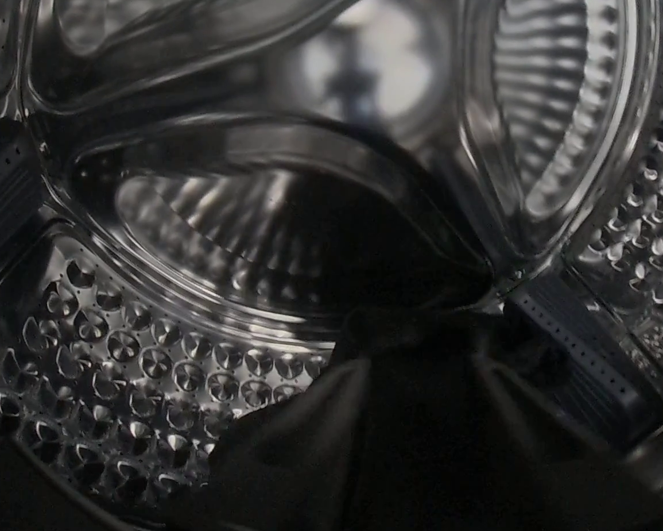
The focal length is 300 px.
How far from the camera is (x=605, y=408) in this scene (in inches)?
5.44

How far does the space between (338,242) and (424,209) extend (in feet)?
0.238

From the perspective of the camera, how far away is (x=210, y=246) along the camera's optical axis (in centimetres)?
24.6

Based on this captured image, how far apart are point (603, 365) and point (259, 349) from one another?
0.921 feet

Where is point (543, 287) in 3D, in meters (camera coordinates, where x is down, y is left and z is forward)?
(0.028, -0.188, 0.227)

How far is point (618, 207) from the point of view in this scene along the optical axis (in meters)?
0.183

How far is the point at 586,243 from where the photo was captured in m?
0.216

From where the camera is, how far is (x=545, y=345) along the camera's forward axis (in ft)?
0.618

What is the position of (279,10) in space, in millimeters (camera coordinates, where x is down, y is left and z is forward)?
(-125, 34, 120)

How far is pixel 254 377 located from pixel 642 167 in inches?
15.26

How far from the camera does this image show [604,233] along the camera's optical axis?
198mm

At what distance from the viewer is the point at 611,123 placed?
0.165 meters

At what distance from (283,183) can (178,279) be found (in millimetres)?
127

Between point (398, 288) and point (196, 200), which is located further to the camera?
point (398, 288)

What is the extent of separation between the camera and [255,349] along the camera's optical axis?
0.932ft

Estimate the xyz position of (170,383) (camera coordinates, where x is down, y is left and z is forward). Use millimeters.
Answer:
(90, 123, 218)

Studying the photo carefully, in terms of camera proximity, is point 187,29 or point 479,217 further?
point 479,217

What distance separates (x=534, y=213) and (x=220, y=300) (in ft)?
0.978

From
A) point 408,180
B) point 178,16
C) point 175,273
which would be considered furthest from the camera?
point 175,273

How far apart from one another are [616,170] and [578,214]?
57 millimetres

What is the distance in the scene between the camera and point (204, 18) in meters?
0.126

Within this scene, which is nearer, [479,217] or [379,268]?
[479,217]

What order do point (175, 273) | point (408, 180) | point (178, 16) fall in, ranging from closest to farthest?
point (178, 16) < point (408, 180) < point (175, 273)
